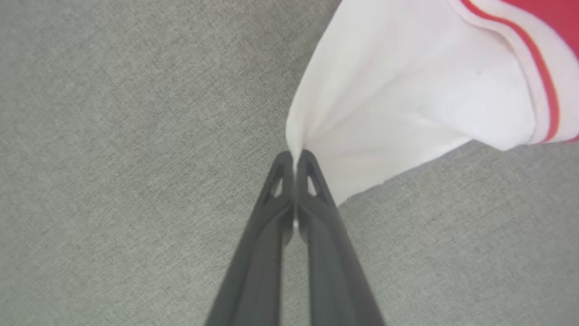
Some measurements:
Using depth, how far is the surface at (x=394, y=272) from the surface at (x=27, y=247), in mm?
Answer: 236 mm.
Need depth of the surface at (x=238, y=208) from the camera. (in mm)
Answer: 165 mm.
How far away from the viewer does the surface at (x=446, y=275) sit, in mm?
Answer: 168 mm.
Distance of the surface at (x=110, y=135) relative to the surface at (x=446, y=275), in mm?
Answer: 214 mm.
